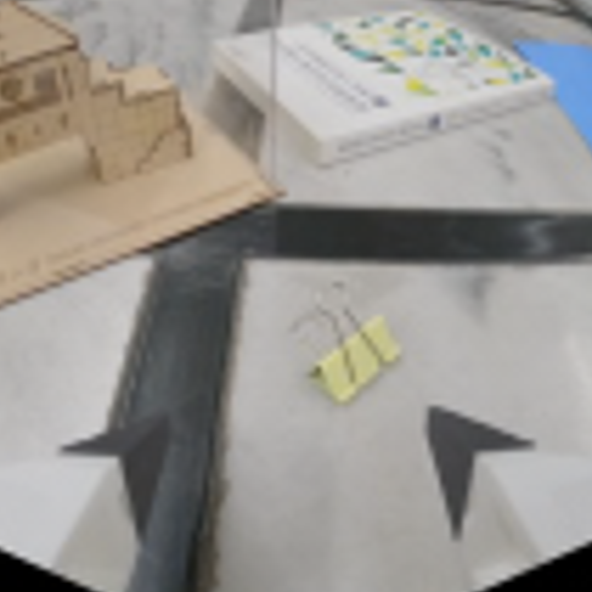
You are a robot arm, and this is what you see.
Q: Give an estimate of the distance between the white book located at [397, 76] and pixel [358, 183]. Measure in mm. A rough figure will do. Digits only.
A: 138
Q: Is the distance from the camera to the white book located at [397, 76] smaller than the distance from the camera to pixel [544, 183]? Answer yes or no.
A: No.
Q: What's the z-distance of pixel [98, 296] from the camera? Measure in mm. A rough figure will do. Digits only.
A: 251
